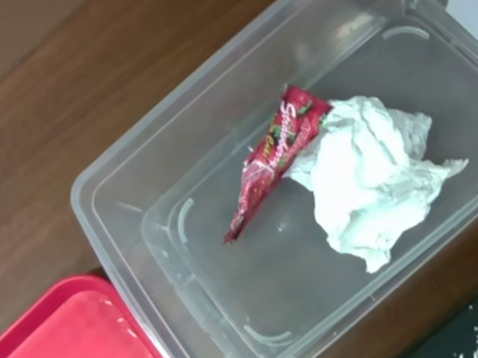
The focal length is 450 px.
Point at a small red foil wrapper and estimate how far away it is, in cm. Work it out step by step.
Position in the image: (294, 128)
Edge pixels: (228, 241), (311, 95)
Size in the image = √((311 - 228)² + (241 - 95)²) = 168 px
True size ≈ 13.4 cm
Depth = focal length × true size / size in the image = 450 × 13.4 / 168 = 35.9 cm
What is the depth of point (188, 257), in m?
0.39
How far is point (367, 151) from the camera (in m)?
0.33
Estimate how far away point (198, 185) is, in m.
0.40
